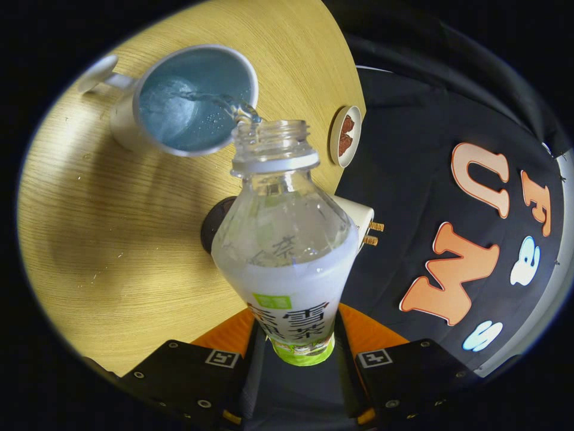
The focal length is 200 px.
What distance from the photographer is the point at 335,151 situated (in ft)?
1.447

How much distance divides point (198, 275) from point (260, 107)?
1.000 ft

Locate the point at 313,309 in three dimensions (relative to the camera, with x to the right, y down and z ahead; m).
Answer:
(0.011, 0.049, 0.079)

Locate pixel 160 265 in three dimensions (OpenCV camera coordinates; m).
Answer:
(-0.162, 0.070, 0.204)

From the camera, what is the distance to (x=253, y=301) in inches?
3.09

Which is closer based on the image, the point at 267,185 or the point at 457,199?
the point at 267,185

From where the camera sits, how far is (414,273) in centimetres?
48.7

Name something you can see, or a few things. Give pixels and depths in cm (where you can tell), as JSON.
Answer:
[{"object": "desk", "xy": [110, 239]}, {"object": "coaster", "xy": [345, 135]}, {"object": "bottle", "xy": [285, 239], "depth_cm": 6.9}, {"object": "cup", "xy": [185, 102], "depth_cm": 13.8}]

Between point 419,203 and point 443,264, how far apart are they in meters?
0.241

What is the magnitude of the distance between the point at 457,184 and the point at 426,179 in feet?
0.400

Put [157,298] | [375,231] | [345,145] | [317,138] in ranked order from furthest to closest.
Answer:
1. [375,231]
2. [345,145]
3. [317,138]
4. [157,298]

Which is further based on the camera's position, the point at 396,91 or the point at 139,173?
the point at 396,91

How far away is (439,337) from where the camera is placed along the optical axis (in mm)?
381

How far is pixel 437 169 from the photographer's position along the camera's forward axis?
0.512 m

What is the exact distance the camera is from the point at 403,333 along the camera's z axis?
17.68 inches

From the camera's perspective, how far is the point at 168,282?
0.728 feet

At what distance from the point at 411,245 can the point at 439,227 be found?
11.7 centimetres

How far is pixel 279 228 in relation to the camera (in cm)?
7.0
